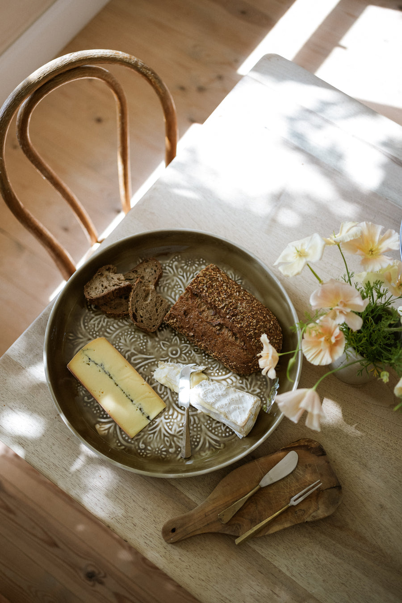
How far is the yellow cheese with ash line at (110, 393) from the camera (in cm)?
83.3
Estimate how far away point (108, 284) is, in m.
0.878
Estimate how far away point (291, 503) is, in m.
0.743
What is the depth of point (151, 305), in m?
0.862
